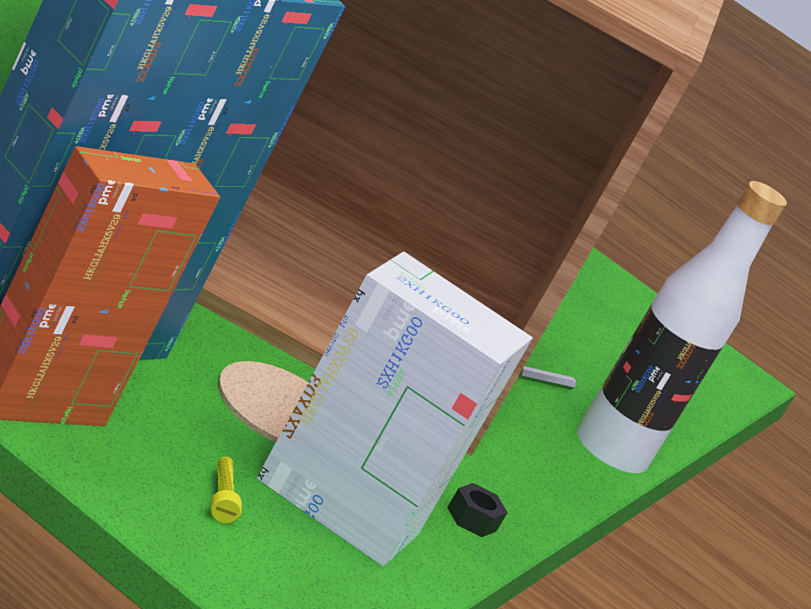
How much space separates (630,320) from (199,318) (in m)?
0.475

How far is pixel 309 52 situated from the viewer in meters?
1.556

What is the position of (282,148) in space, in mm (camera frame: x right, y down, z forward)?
(-94, -119, 1921)

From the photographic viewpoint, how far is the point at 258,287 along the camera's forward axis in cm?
178.5

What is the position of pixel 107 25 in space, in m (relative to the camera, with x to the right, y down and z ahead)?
(-0.169, -0.158, 1.421)

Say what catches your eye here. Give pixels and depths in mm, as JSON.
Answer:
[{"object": "box", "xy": [393, 407], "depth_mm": 1539}]

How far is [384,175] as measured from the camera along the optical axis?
1912mm

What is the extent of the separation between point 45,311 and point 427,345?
23.1 cm

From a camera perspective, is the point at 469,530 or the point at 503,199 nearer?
the point at 469,530

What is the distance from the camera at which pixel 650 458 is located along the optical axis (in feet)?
6.056

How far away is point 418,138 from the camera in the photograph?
6.218 ft

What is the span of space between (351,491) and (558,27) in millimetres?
447

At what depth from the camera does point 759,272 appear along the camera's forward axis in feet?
15.695

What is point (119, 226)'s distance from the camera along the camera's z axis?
1460 millimetres

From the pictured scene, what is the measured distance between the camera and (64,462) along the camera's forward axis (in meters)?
1.504

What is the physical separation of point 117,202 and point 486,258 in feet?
1.719

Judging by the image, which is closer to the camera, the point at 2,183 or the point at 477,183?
the point at 2,183

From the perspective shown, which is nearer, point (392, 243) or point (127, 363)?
point (127, 363)
